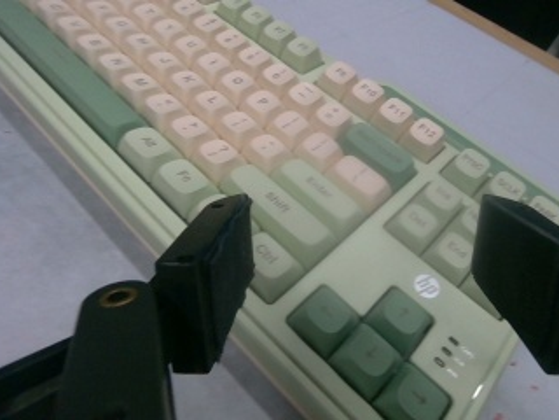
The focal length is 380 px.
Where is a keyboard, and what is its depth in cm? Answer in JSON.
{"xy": [198, 107], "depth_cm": 17.5}
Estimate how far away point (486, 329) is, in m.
0.14
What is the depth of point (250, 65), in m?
0.20
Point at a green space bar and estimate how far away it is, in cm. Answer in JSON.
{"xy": [60, 65], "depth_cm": 17.2}
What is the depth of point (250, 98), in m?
0.18
